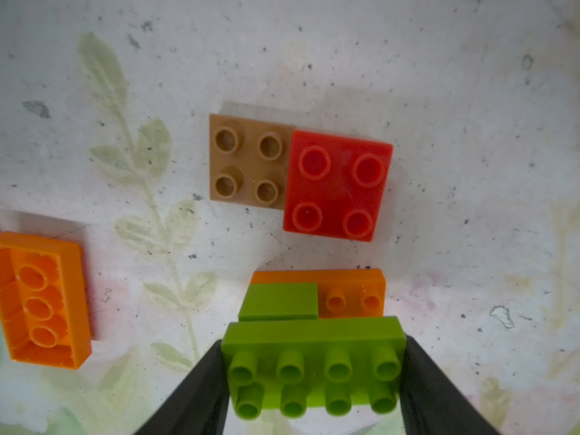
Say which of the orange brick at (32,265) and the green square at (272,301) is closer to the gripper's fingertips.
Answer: the green square
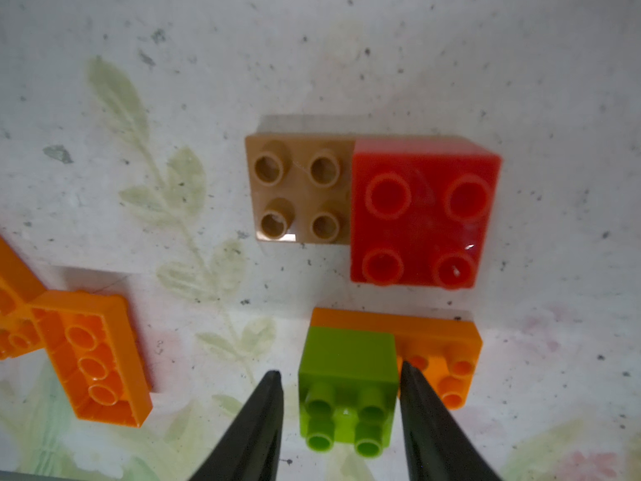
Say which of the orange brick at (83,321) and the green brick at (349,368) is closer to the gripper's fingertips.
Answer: the green brick
